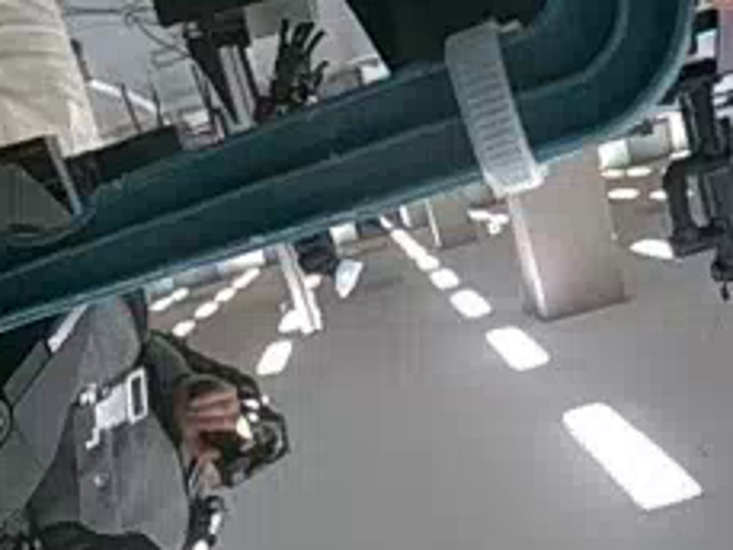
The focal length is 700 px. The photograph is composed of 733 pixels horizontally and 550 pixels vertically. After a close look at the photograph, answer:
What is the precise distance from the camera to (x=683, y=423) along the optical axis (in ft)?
11.457

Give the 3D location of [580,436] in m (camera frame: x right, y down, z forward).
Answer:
(1.159, 0.878, 3.663)

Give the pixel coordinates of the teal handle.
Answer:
[321,161]

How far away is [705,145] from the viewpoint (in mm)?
2036

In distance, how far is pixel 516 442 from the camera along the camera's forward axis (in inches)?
150.77

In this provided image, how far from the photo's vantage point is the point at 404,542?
125.19 inches

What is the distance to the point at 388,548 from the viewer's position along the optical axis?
3161 mm

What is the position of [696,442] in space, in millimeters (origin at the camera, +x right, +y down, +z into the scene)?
(1611, 824, 3279)

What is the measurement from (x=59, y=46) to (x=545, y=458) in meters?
3.196

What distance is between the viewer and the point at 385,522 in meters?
3.399

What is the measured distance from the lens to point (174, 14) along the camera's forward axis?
2473 millimetres

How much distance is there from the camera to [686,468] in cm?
308.3
